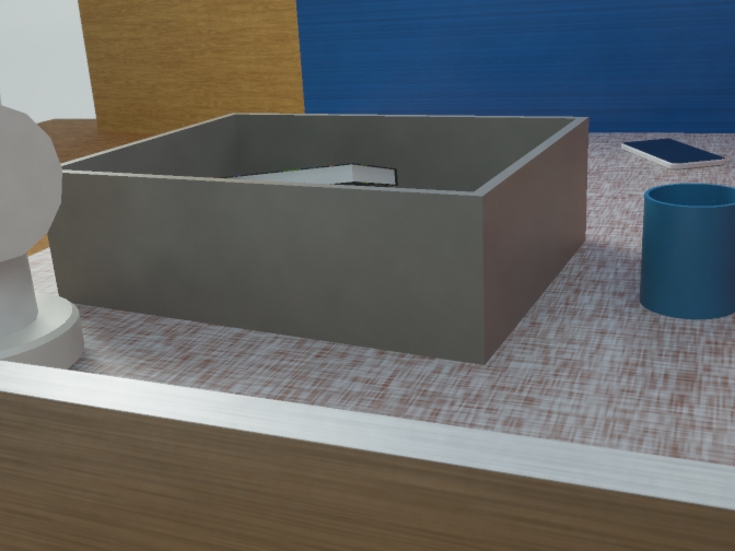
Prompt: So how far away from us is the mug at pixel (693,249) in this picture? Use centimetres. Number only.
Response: 64.2

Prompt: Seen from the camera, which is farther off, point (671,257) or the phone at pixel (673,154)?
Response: phone at pixel (673,154)

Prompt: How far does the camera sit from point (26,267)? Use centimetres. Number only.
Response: 62.8

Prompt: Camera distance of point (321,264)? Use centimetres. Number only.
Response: 63.7

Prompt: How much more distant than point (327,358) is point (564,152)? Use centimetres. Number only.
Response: 11.9

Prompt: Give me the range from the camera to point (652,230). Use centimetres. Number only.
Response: 66.1

